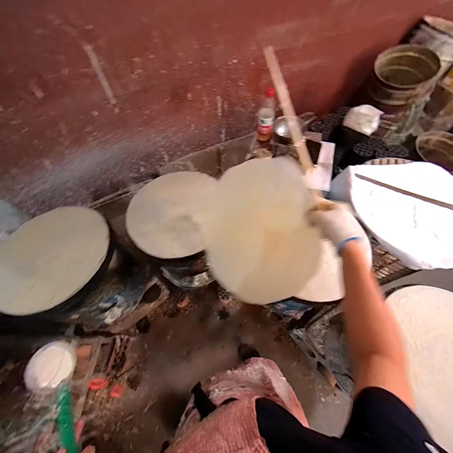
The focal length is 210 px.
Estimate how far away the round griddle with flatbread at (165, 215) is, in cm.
75.4
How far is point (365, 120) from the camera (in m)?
0.959
